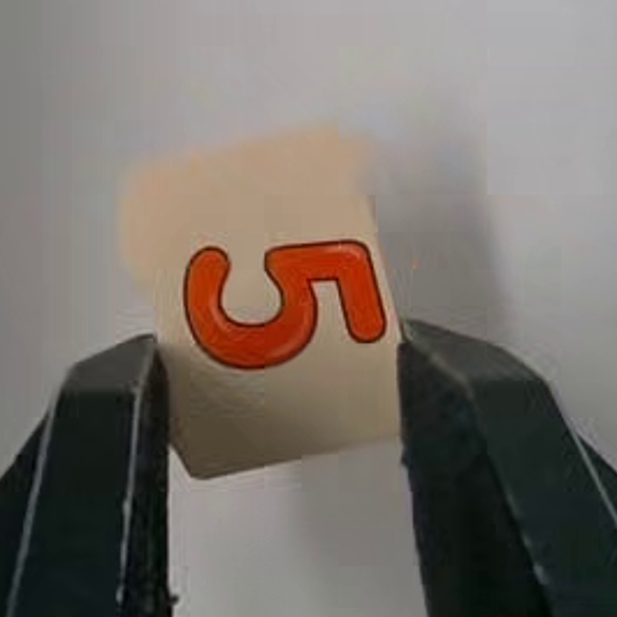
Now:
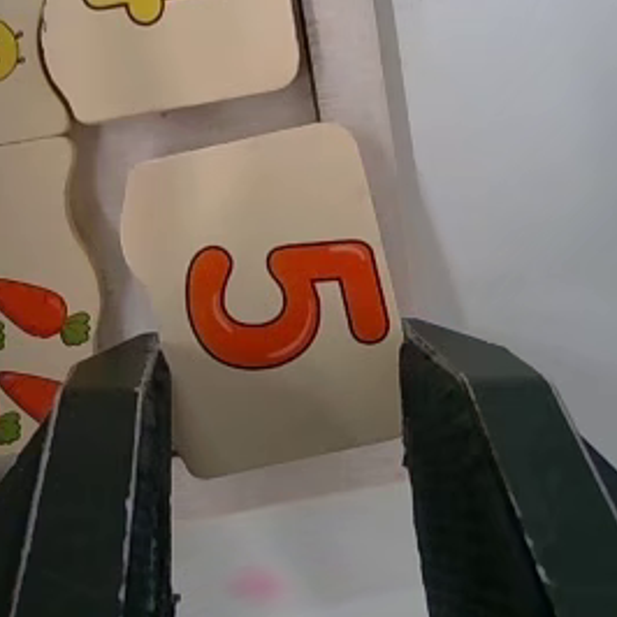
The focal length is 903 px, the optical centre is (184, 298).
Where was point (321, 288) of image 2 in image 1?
moved
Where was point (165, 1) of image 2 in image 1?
out of view
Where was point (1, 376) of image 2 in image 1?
out of view
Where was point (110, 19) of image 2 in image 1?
out of view
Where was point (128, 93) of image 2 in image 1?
out of view
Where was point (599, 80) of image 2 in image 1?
out of view
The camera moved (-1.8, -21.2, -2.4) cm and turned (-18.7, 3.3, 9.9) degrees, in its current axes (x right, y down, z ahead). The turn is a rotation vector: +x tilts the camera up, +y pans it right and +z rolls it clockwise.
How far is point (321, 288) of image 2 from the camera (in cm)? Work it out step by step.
Match in image 1: it moved, so can't triangulate
Depth ≈ 9.7 cm
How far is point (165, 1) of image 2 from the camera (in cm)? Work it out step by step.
Match in image 1: out of view, so can't triangulate
Depth ≈ 9.9 cm
